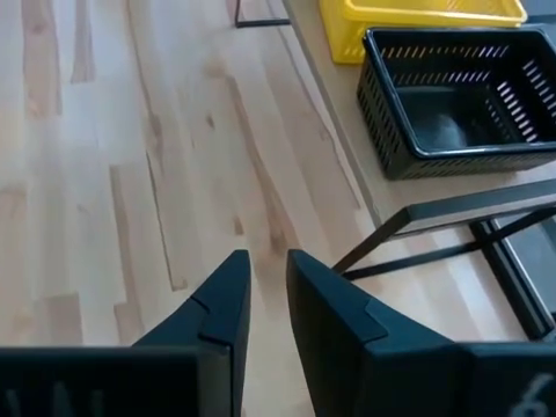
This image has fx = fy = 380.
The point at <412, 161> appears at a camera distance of 25 centimeters.
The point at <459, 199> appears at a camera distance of 26 centimeters.
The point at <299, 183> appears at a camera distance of 46 centimeters.
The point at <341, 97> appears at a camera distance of 33 centimeters.
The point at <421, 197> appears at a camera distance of 30 centimeters.
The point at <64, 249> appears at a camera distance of 36 centimeters.
